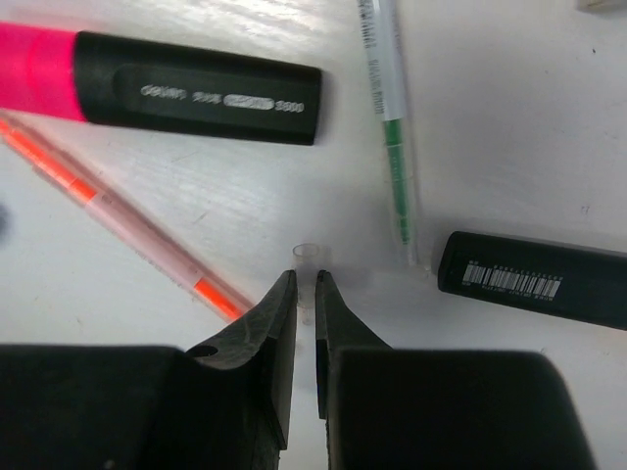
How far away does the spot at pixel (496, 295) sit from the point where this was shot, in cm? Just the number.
13.5
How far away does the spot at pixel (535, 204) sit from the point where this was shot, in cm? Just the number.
13.4
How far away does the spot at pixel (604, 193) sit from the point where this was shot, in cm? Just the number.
13.1
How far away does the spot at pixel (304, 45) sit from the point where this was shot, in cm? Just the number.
11.9
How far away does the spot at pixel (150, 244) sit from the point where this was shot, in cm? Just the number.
14.5
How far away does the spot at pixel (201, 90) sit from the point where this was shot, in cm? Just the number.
11.3
